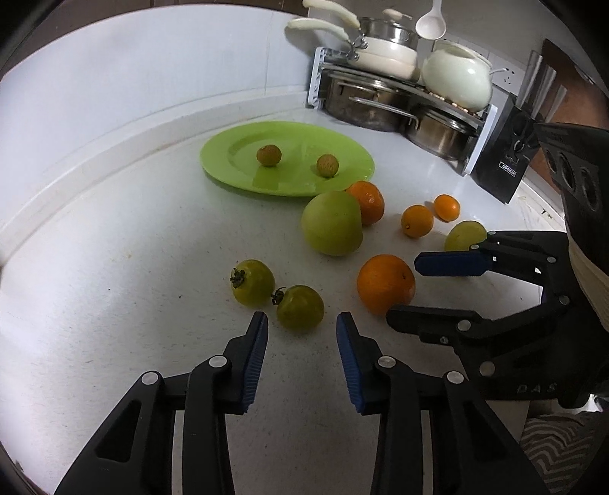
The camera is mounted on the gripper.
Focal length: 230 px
Operator: At what distance from the camera does the green tomato at (300, 307) appear? [cm] Answer in a sentence.
Robot: I'd say 13.1 cm.
Operator: the large green apple at (332, 223) further from lens than the big orange at (385, 284)
Write 1 for yes and 0 for no.
Robot: 1
Operator: Find the distance between the mandarin at (367, 202) and the camera. [cm] Tell me briefly.
Robot: Estimated at 19.5 cm.
Operator: Is the camera closer to point (449, 368) than to the lime-green plate at (343, 152)? Write 1 for yes and 0 for no.
Robot: 1
Operator: Of the two, point (329, 359) and point (127, 230), which one is farther back? Answer in a sentence.
Robot: Point (127, 230) is farther.
Operator: What's the camera depth reading for point (387, 106)? [cm] Tell me briefly.
Robot: Looks like 37.6 cm.
Operator: Say the depth of point (397, 140). [cm] Tell me briefly.
Robot: Roughly 42.7 cm.
